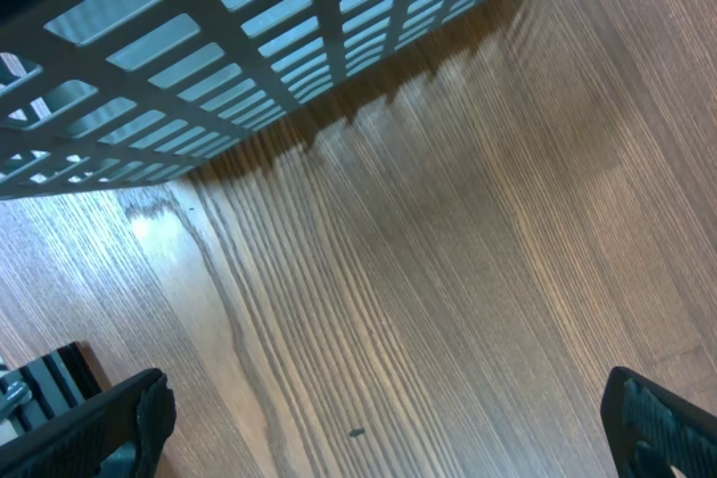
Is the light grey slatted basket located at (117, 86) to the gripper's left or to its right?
Left for the light grey slatted basket located at (117, 86).

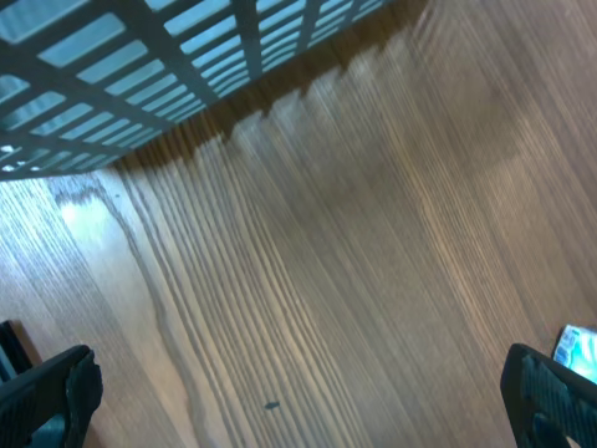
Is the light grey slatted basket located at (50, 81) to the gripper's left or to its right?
Left for the light grey slatted basket located at (50, 81).

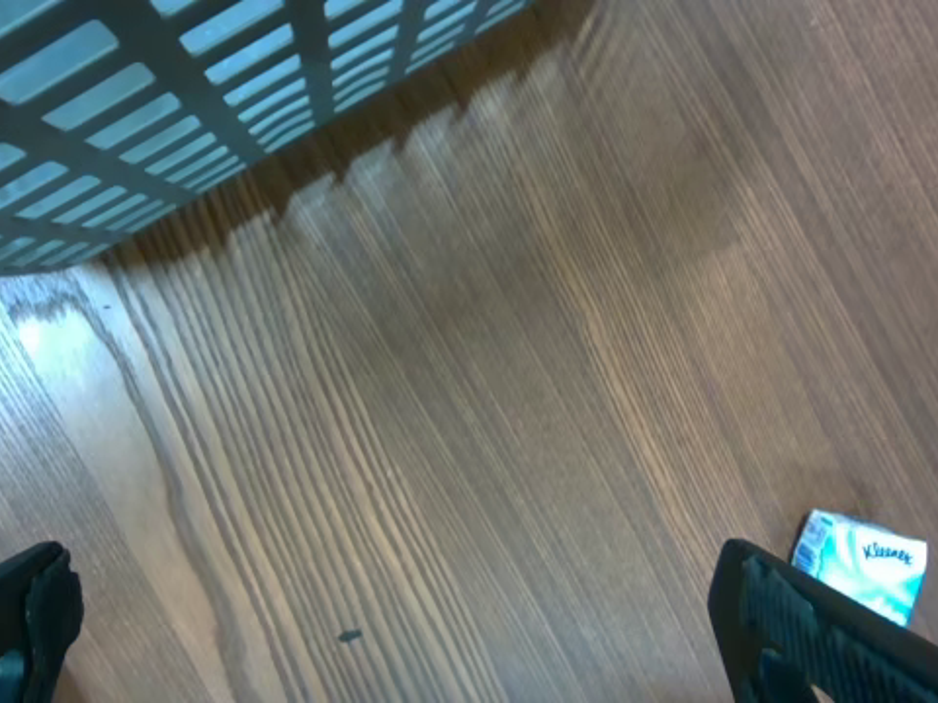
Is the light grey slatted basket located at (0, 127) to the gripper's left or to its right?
Left for the light grey slatted basket located at (0, 127).

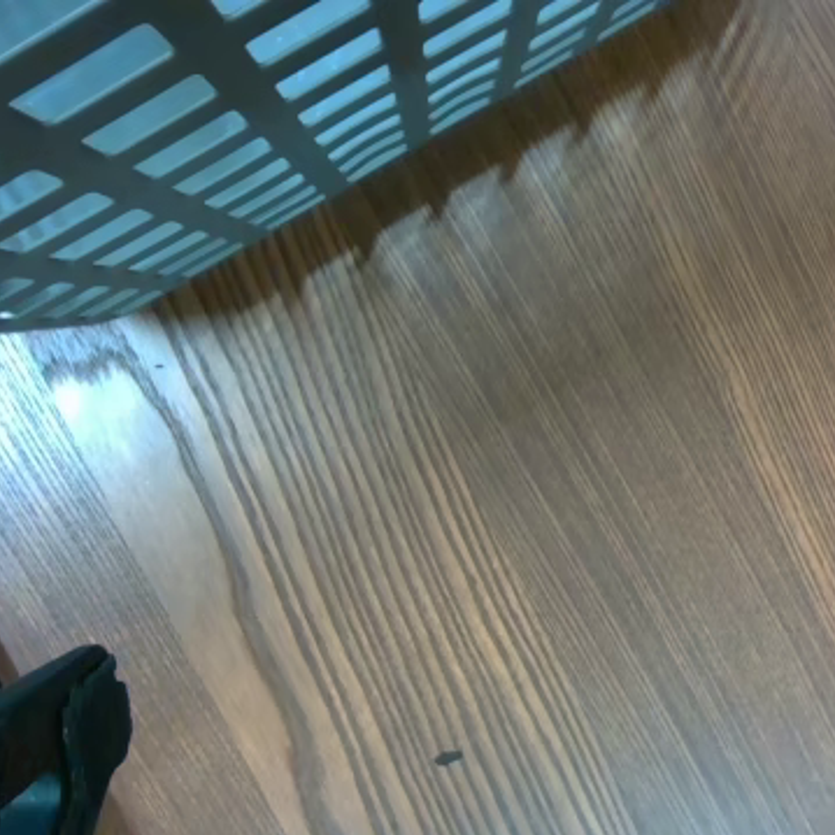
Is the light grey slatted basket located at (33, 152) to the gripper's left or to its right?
Left for the light grey slatted basket located at (33, 152).

